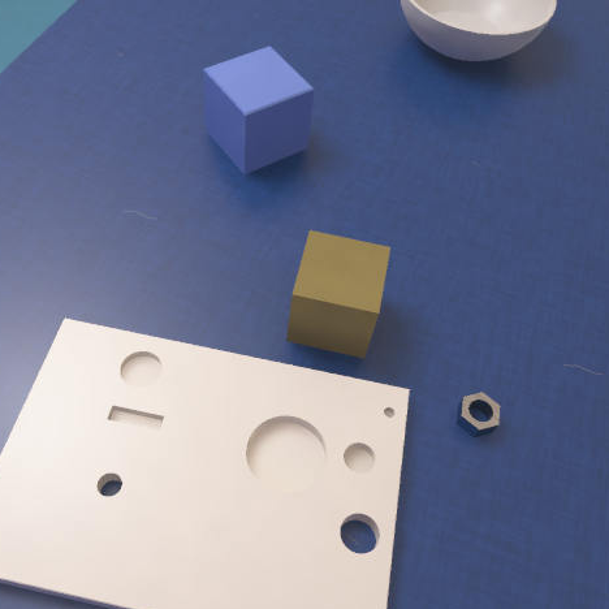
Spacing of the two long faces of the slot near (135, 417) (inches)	0.3 inches
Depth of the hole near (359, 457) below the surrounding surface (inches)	0.3 inches
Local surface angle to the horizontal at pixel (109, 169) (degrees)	0 degrees
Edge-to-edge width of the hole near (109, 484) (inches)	0.5 inches
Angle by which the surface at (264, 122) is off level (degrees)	90 degrees
